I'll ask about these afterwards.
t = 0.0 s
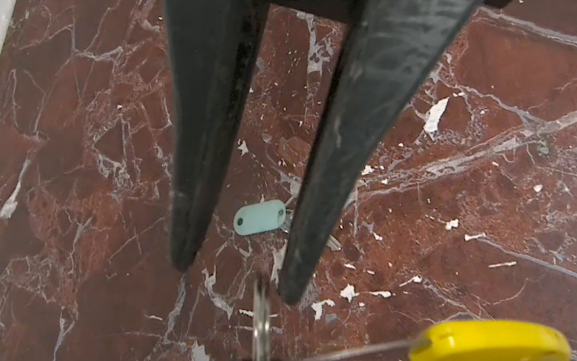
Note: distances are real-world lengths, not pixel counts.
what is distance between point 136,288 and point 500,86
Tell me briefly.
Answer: Straight line: 32.5 cm.
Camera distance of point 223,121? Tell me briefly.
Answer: About 9.2 cm.
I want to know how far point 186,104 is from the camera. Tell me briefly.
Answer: Looks like 8.7 cm.
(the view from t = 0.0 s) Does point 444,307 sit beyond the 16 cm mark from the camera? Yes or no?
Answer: yes
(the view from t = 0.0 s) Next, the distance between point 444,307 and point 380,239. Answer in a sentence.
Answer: I get 5.6 cm.
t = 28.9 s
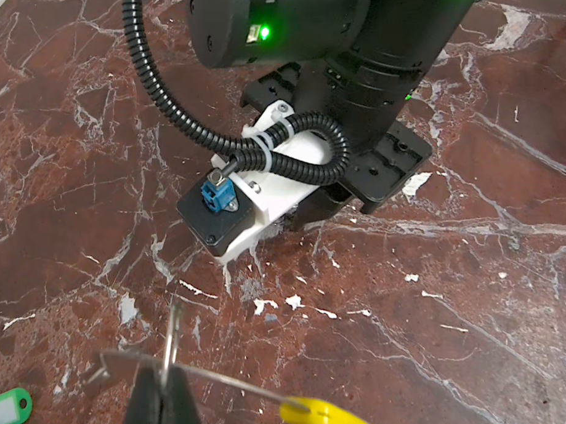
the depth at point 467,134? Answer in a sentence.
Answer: The depth is 39.2 cm.
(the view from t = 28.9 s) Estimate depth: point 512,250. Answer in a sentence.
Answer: I'd say 34.7 cm.
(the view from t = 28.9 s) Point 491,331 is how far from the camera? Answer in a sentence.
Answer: I'd say 32.1 cm.
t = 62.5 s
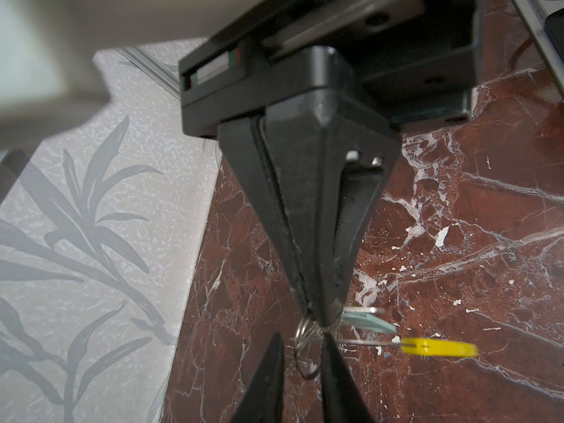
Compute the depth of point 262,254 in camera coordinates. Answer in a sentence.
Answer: The camera is 48.8 cm from point 262,254.
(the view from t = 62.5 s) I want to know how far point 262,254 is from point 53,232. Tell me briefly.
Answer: About 38.9 cm apart.
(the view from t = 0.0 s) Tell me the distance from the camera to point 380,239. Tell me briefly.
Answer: Depth: 32.8 cm.
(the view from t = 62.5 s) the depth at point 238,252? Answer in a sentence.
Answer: Point 238,252 sits about 53.9 cm away.
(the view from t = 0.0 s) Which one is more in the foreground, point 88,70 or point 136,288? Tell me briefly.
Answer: Point 136,288.
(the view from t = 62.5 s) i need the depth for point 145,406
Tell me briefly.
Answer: Maybe 52.9 cm.
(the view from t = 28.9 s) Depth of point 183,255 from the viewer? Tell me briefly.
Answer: Roughly 33.4 cm from the viewpoint.
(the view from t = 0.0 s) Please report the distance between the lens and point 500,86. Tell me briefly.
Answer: 32.2 cm.
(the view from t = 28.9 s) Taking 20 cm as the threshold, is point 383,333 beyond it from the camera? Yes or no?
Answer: yes
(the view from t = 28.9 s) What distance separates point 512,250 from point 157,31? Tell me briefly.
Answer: Roughly 38.6 cm.
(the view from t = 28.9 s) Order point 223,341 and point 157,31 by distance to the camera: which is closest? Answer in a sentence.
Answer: Point 223,341 is closer.
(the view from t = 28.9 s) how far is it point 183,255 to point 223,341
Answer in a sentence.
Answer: It's about 6.9 cm.
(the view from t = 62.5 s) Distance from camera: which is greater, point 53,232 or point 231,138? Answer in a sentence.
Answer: Point 53,232 is deeper.
